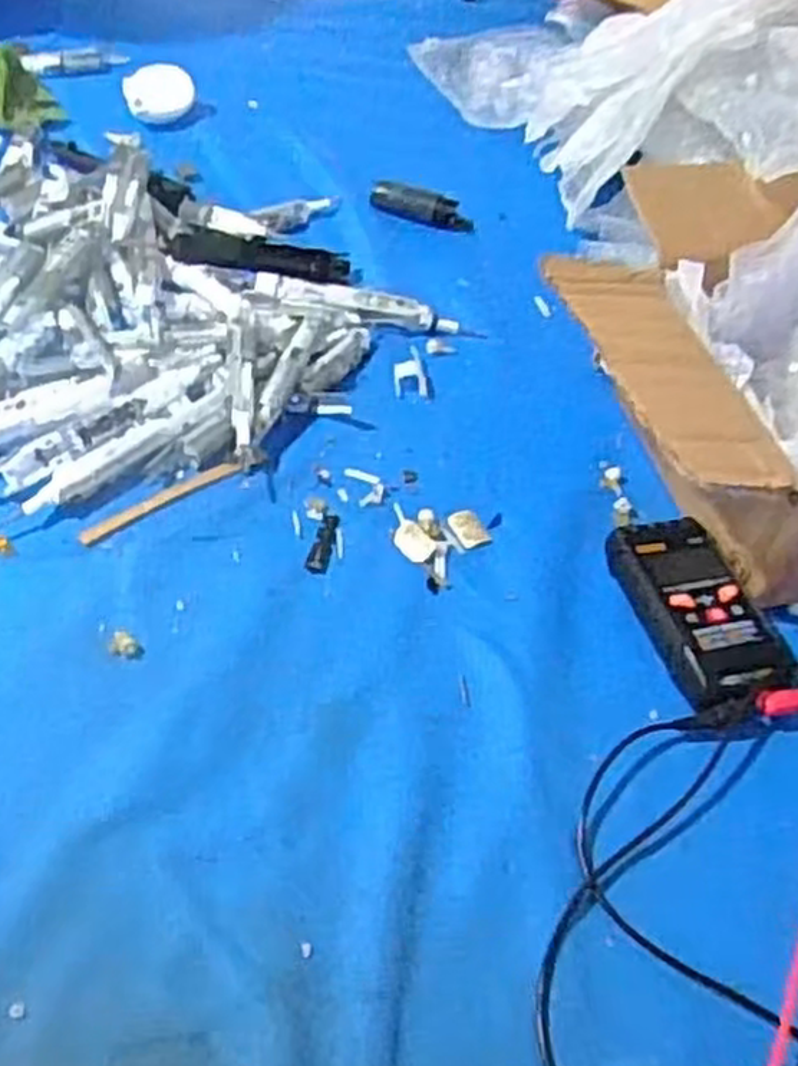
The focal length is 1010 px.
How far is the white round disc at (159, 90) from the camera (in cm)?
88.1
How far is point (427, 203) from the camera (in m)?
0.81
